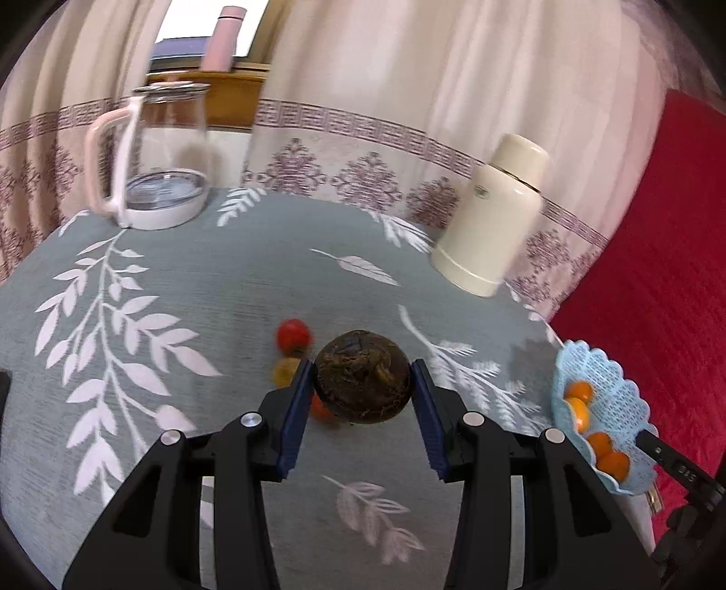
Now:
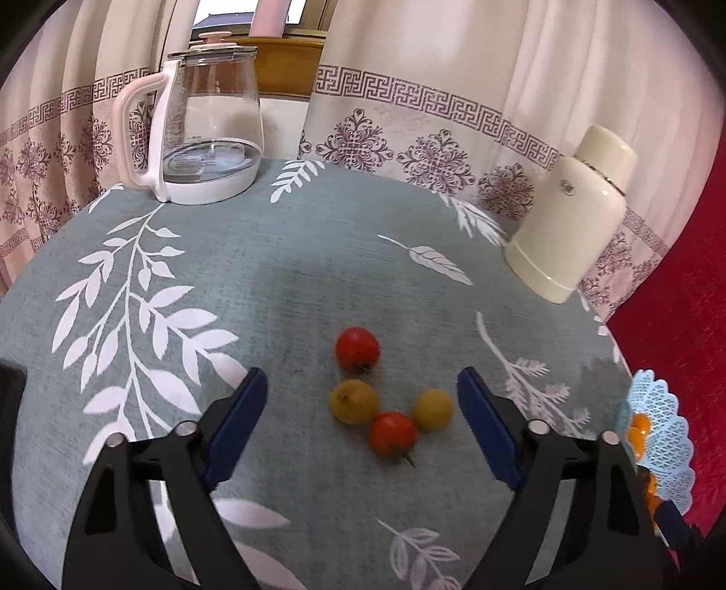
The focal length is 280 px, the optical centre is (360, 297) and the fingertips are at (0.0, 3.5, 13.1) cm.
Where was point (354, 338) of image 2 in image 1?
[290, 328]
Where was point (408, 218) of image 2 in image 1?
[340, 234]
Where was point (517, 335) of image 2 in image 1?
[442, 323]
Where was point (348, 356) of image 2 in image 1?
[286, 343]
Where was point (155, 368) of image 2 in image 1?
[129, 362]
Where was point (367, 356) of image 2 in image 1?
[302, 342]
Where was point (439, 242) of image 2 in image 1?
[368, 252]
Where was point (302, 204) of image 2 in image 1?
[247, 227]
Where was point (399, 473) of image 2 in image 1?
[340, 436]
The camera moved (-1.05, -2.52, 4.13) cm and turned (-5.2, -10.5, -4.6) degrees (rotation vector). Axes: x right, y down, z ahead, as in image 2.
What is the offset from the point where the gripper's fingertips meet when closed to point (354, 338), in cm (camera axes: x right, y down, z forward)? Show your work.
In image 1: (290, 328)
Lens distortion: small
With the camera's turn undone = (290, 328) rotated by (5.2, 10.5, 4.6) degrees = (342, 298)
Disparity in y = 298 - 338 = -40 px
Pixels from centre = 298 - 297 = 1 px
Depth = (focal length * move down - pixels from centre * move ahead) / disparity = (280 * (-2.52) - 1 * 4.13) / (-40) = (-705.6 - 4.13) / (-40) = -709.73 / (-40) = 17.7 cm
Right of the camera = (x - centre x) * depth / focal length = (354 - 360) * 17.7 / 280 = -0.4 cm
Down from the camera = (y - centre y) * depth / focal length = (338 - 297) * 17.7 / 280 = 2.6 cm
From the fingertips = (right, down, depth) - fingertips = (-0.4, 2.6, 17.7) - (0.0, 3.5, 13.1) = (-0.4, -0.9, 4.6) cm
Between the fingers? no
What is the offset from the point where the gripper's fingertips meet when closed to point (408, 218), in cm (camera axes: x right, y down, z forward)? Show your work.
In image 1: (340, 234)
Lens distortion: too large to triangulate
Depth by eye: about 34.7 cm
Right of the camera: about 6.2 cm
Down from the camera: about -10.2 cm
From the fingertips = (right, down, depth) - fingertips = (6.2, -10.2, 34.7) - (0.0, 3.5, 13.1) = (6.2, -13.7, 21.6) cm
Between the fingers? no
